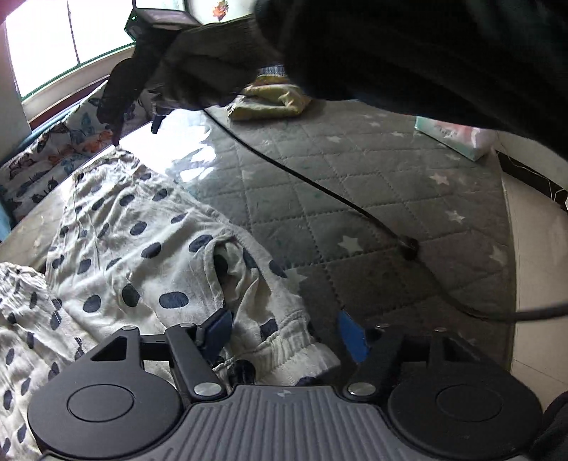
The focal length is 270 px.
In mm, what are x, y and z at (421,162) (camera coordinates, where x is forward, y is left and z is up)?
(296, -174, 114)

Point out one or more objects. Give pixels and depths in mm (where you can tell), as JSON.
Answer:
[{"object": "yellow garment", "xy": [270, 99], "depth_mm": 441}, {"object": "black cable", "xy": [319, 188]}, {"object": "tissue pack", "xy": [457, 136], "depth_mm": 298}, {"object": "grey star-quilted mattress", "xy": [390, 170], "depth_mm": 282}]

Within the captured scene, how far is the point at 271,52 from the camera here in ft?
0.617

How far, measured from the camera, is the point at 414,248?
19.7 cm

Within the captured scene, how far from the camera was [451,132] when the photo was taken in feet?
1.003

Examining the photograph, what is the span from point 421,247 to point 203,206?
8.03 inches

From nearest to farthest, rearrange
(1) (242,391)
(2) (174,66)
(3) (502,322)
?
(1) (242,391) → (3) (502,322) → (2) (174,66)

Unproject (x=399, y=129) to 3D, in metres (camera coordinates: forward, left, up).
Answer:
(0.369, -0.183, 0.196)

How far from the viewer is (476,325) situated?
148 mm

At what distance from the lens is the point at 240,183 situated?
28.0 centimetres

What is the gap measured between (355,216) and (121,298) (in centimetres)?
21.5

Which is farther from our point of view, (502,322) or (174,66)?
(174,66)

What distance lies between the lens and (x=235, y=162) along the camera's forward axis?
31.7 centimetres

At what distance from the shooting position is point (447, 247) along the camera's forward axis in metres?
0.199

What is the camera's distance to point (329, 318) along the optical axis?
0.166m

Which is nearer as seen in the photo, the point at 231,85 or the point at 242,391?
the point at 242,391

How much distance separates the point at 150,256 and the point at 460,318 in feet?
0.828

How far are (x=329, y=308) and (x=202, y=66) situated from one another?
0.832ft
